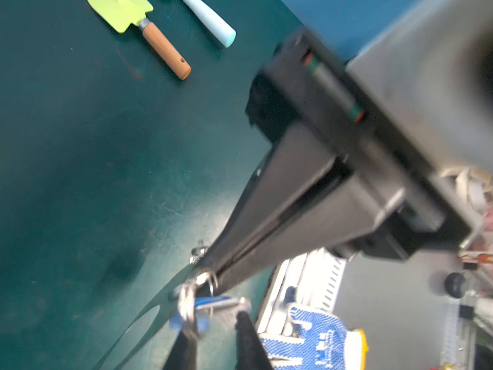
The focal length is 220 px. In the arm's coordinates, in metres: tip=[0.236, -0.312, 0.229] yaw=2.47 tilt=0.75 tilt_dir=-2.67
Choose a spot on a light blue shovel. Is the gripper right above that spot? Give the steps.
Light blue shovel: at (205, 15)
Spot straight below the gripper: (155, 273)
Gap right in the image ≈ 0.056 m
Gap up in the image ≈ 0.369 m
Image right, in the arm's axes = (cos(yaw), sin(yaw)) = (cos(2.47), sin(2.47)) = (-0.783, 0.622)
Image up, in the arm's axes = (-sin(yaw), cos(yaw)) = (-0.622, -0.783)
Move = gap right × image right + gap up × image up = 0.056 × (-0.783, 0.622) + 0.369 × (-0.622, -0.783) = (-0.273, -0.254) m
New position = tip + move = (0.236, -0.312) + (-0.273, -0.254) = (-0.037, -0.566) m
Distance to move = √((-0.273)² + (-0.254)²) = 0.373 m
Lined up (within 0.02 m)? 0.373 ≥ 0.02, so no
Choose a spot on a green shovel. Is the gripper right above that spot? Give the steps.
Green shovel: at (124, 5)
Spot straight below the gripper: (155, 273)
Gap right in the image ≈ -0.062 m
Gap up in the image ≈ 0.345 m
Image right, in the arm's axes = (cos(yaw), sin(yaw)) = (cos(2.47), sin(2.47)) = (-0.783, 0.622)
Image up, in the arm's axes = (-sin(yaw), cos(yaw)) = (-0.622, -0.783)
Move = gap right × image right + gap up × image up = -0.062 × (-0.783, 0.622) + 0.345 × (-0.622, -0.783) = (-0.166, -0.309) m
New position = tip + move = (0.236, -0.312) + (-0.166, -0.309) = (0.070, -0.621) m
Distance to move = √((-0.166)² + (-0.309)²) = 0.351 m
Lined up (within 0.02 m)? 0.351 ≥ 0.02, so no
